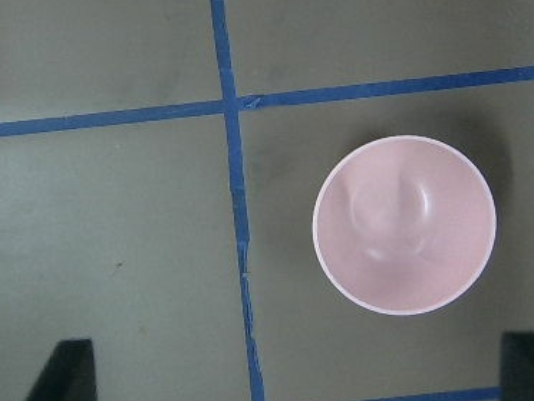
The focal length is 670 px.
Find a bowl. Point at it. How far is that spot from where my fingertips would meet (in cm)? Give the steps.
Where the fingertips would meet: at (293, 351), depth ≈ 16.0 cm
Bowl: at (405, 213), depth ≈ 48.6 cm
Forward = object depth − fingertip depth = 48.6 − 16.0 = 32.6 cm
Right of the fingertips ≈ 10.6 cm
Down from the fingertips ≈ 1.7 cm
Total distance = √(forward² + right² + down²) = √(32.6² + 10.6² + 1.7²) = 34.3 cm
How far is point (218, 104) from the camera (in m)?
0.481
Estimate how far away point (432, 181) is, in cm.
47.5
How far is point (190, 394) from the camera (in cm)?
50.5
